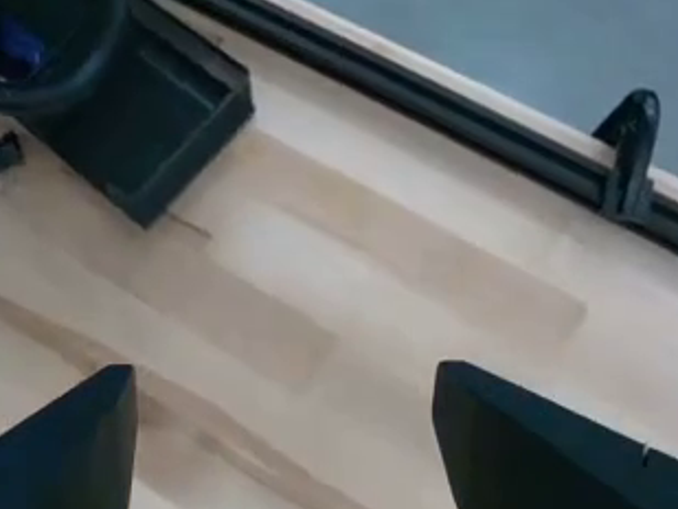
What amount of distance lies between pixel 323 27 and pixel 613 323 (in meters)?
0.243

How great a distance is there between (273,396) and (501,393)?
32.0 centimetres

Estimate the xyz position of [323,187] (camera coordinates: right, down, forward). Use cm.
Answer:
(-1.1, -4.0, 44.1)

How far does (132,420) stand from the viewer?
0.325 feet

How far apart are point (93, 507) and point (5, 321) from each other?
0.377 m

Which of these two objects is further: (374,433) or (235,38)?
(235,38)

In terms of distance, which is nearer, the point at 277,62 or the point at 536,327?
the point at 536,327

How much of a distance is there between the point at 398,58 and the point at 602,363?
21.4 cm

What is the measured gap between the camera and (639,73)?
140.3cm

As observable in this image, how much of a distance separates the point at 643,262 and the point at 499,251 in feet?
0.260

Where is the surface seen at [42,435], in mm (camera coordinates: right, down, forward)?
(-33, 20, 75)

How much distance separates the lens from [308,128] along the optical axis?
0.452 metres

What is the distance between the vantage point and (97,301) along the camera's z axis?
41.7 centimetres

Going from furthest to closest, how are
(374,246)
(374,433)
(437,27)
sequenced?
1. (437,27)
2. (374,246)
3. (374,433)

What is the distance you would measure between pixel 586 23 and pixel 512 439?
1484mm

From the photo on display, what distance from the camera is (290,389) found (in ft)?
1.331

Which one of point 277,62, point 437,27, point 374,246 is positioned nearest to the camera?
point 374,246

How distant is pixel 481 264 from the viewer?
430 millimetres

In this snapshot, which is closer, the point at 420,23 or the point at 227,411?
the point at 227,411

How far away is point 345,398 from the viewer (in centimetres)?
40.5

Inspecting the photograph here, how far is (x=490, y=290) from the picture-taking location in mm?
425

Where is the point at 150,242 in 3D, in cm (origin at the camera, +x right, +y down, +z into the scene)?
(-11.6, -0.7, 42.9)

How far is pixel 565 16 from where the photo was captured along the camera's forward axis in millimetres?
1433
